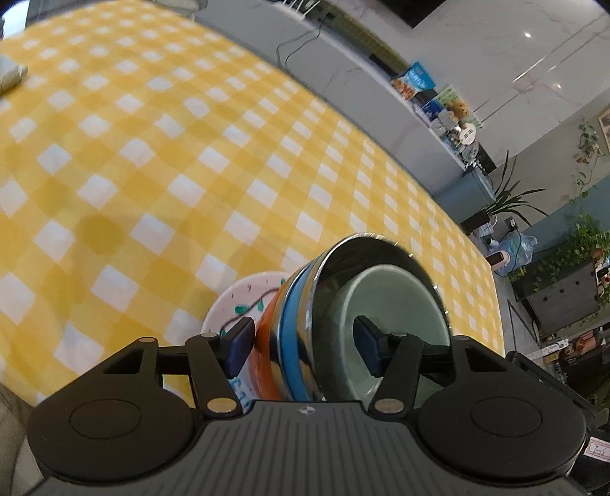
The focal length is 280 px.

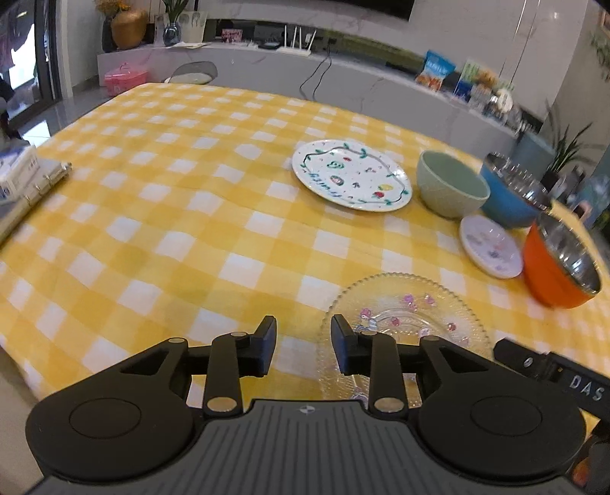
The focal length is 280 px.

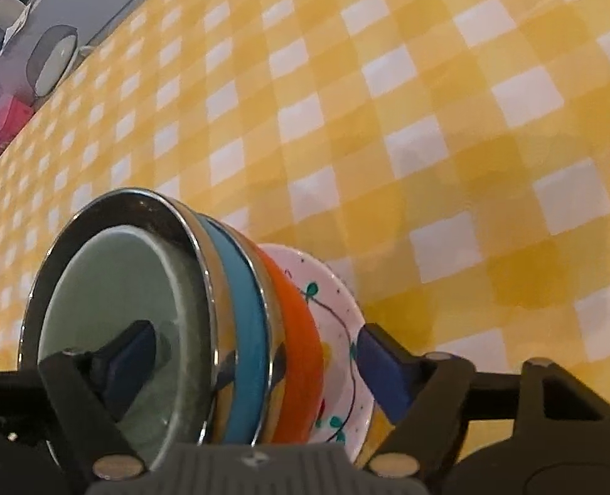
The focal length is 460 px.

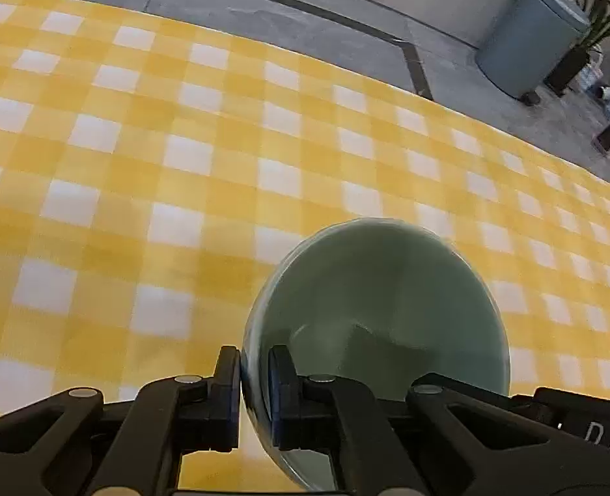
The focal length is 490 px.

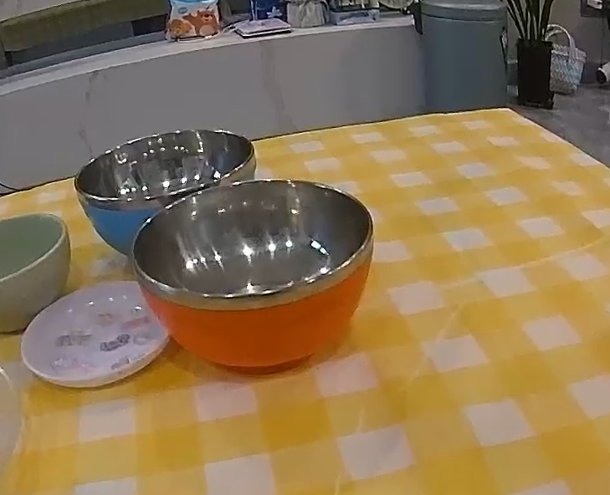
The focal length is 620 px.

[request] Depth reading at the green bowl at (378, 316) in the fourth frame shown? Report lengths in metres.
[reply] 0.186 metres
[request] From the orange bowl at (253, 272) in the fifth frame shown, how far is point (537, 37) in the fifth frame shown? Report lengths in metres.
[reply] 1.952 metres
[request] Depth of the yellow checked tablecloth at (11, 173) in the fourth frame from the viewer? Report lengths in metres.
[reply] 0.247 metres
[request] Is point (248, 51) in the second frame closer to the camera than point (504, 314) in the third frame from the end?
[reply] No
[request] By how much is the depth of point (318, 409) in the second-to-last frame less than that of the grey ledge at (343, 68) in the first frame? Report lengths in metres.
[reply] 1.244 metres
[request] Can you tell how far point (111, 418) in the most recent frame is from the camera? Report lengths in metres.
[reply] 0.312 metres
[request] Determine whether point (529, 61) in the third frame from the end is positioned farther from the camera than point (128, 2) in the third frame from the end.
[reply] No
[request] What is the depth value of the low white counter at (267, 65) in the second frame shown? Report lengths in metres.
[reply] 1.407 metres
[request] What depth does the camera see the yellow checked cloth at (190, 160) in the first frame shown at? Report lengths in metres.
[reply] 0.249 metres
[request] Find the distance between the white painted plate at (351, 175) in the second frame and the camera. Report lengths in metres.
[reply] 0.332 metres
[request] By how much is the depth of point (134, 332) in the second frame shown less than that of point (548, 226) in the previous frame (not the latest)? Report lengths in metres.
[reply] 0.274 metres
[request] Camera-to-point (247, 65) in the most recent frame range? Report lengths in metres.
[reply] 1.740 metres
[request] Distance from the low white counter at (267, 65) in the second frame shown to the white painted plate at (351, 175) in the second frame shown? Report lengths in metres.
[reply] 1.511 metres
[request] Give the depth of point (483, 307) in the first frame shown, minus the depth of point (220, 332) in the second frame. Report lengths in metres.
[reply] 0.343 metres
